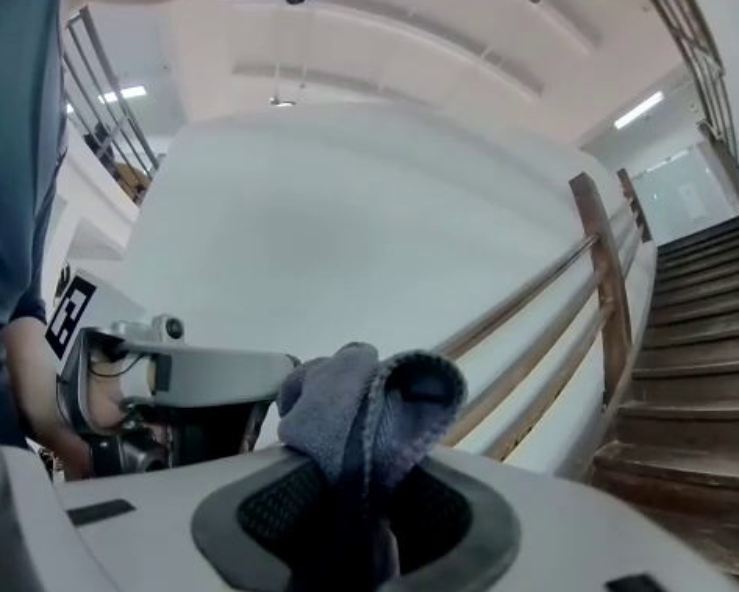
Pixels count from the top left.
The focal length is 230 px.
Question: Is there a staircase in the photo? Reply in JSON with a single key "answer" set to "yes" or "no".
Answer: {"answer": "yes"}

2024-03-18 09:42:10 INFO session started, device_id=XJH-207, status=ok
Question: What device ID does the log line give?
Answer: The device ID in the log line is XJH-207.

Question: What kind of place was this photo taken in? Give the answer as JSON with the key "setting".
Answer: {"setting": "indoor stairwell"}

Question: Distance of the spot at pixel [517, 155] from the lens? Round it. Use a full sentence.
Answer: The estimated depth of the spot at pixel [517, 155] from the camera is 109 centimeters.

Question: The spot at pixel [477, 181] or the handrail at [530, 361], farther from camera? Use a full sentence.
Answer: Of the spot at pixel [477, 181] and the handrail at [530, 361], the one with the larger depth is the spot at pixel [477, 181].

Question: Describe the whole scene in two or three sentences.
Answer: A gripper holds a bunched grey-blue cloth in front of a white wall, with a wooden railing and a flight of dark stairs on the right. On the left, part of a person is visible beside another handheld device with a black-and-white marker on it. Lights and metal railings can be seen higher up.

